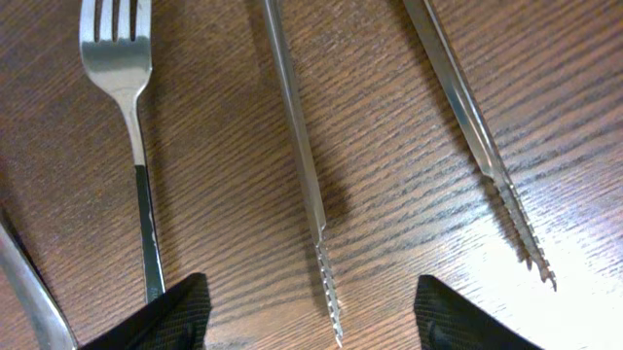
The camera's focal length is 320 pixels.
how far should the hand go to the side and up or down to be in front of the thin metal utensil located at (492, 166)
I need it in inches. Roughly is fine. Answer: Right 3 inches, up 1 inch.
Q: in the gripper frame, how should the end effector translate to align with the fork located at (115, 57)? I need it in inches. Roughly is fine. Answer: Left 3 inches, up 2 inches.
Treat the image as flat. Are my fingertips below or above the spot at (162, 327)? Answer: The fingertips appear above the spot at (162, 327) in the image.
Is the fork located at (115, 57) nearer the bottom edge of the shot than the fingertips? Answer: No.
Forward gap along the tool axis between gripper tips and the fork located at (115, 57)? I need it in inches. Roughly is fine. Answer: 2 inches.
